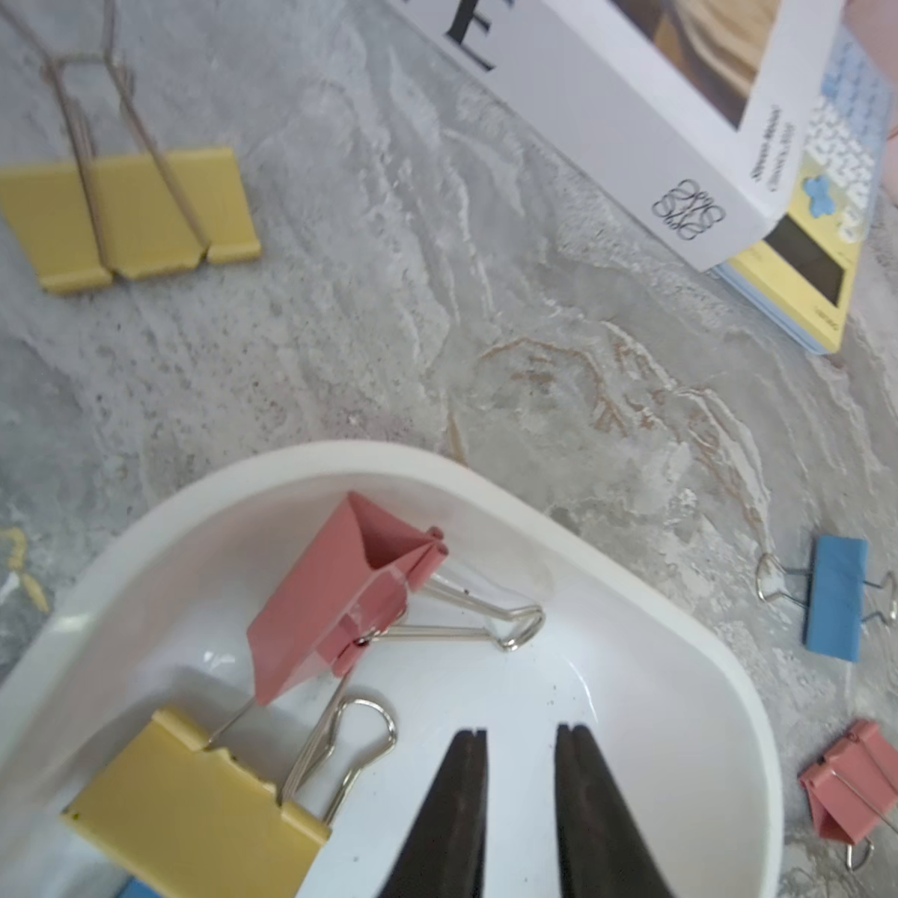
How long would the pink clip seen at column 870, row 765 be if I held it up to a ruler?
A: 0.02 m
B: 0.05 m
B
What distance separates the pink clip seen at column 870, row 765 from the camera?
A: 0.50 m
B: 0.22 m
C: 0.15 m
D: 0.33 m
B
